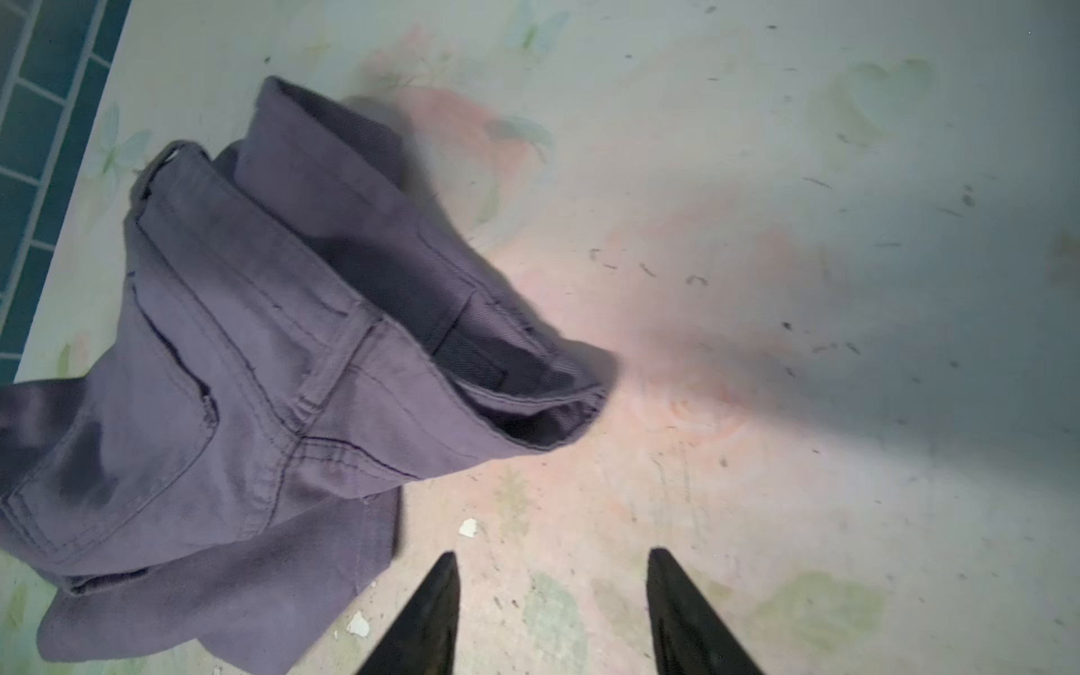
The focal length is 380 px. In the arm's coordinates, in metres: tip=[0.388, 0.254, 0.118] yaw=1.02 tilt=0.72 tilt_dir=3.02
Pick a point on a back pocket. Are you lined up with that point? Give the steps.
Back pocket: pixel (134, 421)
Where the gripper would land if lowered straight down: (615, 492)
Offset right in the picture ~ -0.265 m
Offset up in the picture ~ 0.030 m
Picture right, in the arm's axes = (cos(yaw), sin(yaw)) = (cos(1.02), sin(1.02)) = (0.523, 0.852)
Picture up, in the arm's axes = (-sin(yaw), cos(yaw)) = (-0.852, 0.523)
Move = offset right * picture right + offset up * picture up = -0.265 * (0.523, 0.852) + 0.030 * (-0.852, 0.523) = (-0.164, -0.210) m
Goal = tip + move = (0.388, 0.254) + (-0.164, -0.210) = (0.224, 0.044) m
Distance to move = sqrt((-0.164)**2 + (-0.210)**2) = 0.266 m
Lined up (within 0.02 m)? 0.266 >= 0.02, so no
